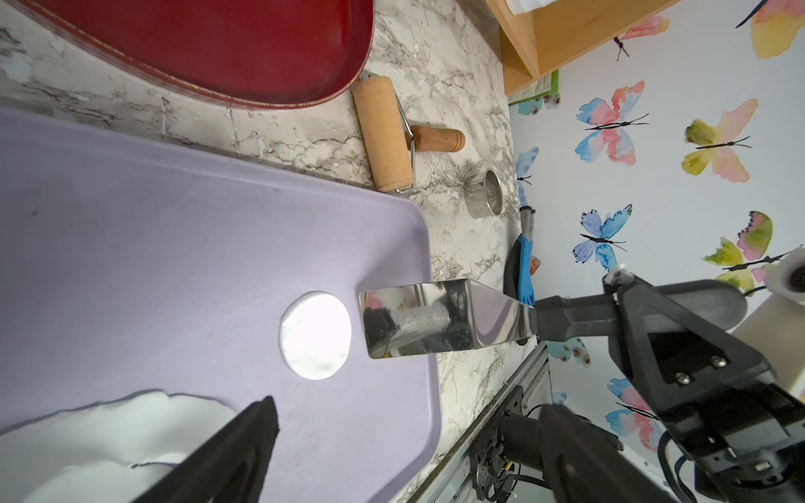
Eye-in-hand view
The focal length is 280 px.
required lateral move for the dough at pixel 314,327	left
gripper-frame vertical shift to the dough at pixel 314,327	down: 61mm
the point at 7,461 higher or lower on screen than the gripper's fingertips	lower
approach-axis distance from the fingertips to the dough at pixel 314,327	114mm
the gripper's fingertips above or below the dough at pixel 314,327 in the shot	below
